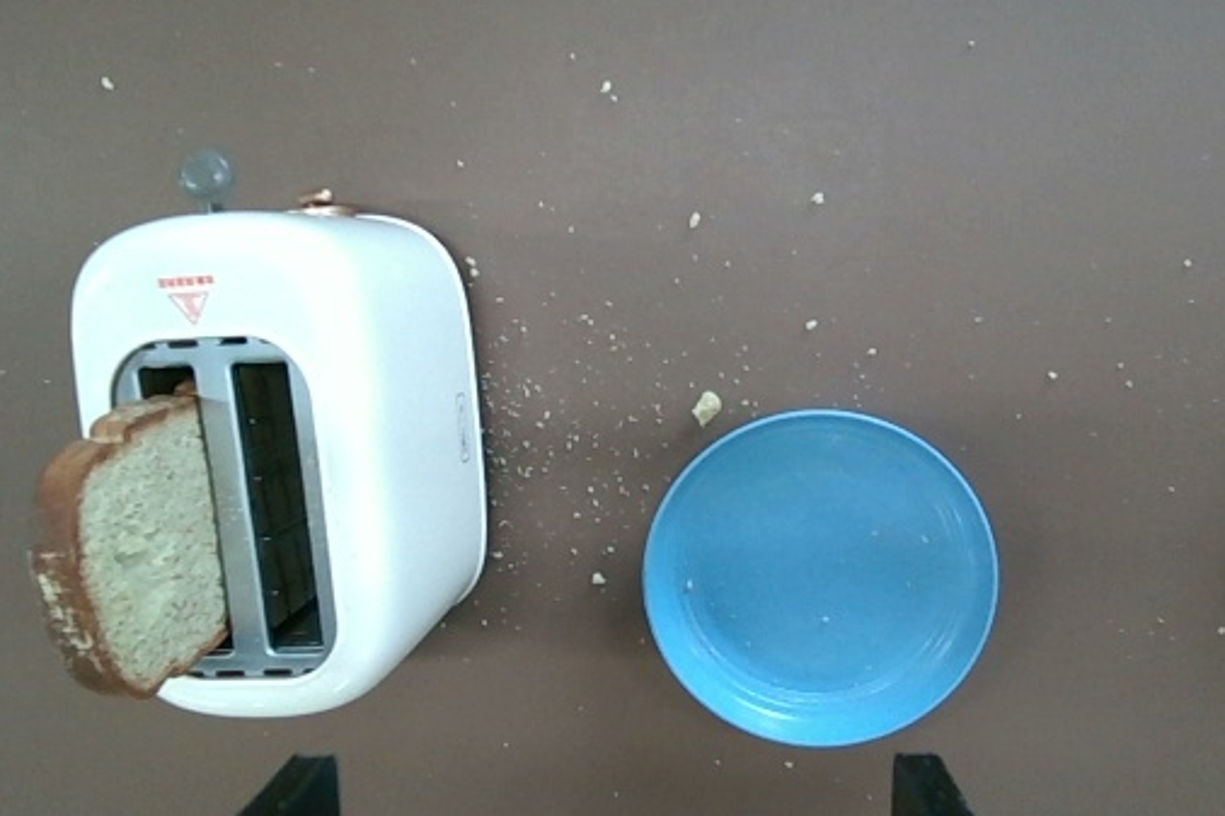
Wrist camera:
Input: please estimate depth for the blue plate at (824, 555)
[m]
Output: 0.542 meters
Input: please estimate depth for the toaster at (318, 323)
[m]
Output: 0.380 meters
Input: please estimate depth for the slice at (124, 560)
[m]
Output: 0.346 meters
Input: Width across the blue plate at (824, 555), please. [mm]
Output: 197 millimeters
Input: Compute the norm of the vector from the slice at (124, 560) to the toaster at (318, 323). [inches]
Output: 4.5 inches
